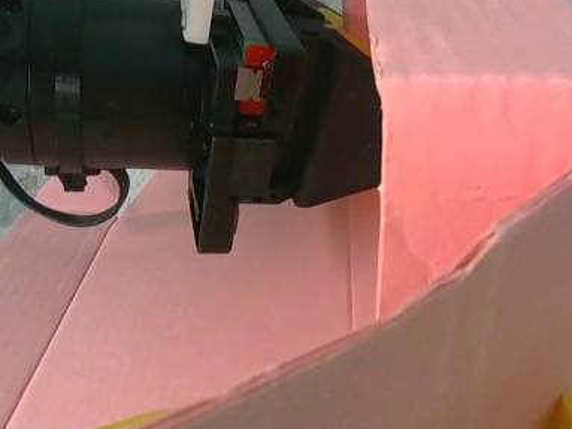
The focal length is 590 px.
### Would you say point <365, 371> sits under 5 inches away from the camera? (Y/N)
Y

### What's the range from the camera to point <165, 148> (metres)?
Around 0.183 metres.

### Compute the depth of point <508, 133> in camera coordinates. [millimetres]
Close to 78 millimetres.

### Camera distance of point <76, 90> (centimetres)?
Somewhere near 16.5 centimetres.

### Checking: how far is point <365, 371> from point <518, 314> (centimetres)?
Just about 2.5 centimetres.

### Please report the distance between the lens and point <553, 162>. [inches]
Looks like 3.2 inches.

